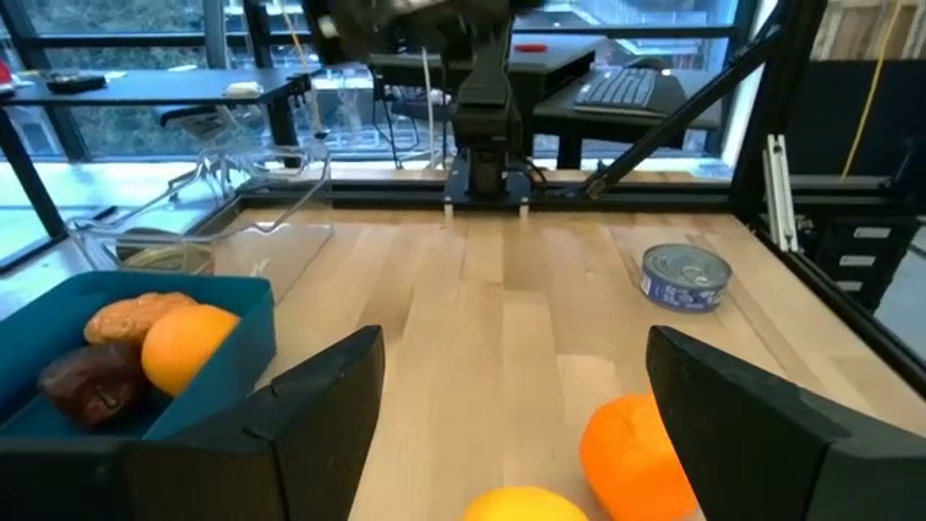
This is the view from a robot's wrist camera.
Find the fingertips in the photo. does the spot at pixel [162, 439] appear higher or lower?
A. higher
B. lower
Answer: B
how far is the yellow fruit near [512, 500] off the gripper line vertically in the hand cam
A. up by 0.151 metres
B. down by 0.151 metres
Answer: B
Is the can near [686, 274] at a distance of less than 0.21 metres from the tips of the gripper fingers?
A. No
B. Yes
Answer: A
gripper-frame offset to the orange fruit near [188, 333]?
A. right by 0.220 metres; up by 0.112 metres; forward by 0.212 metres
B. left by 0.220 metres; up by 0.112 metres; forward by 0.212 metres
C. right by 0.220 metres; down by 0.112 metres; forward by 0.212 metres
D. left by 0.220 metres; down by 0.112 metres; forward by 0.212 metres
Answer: D
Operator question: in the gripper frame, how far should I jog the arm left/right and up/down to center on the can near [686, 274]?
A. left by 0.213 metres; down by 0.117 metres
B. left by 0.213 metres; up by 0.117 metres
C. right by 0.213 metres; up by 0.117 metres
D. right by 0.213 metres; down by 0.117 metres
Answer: D
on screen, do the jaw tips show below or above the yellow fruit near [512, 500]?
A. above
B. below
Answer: A
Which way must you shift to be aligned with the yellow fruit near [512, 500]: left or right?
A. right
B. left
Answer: A
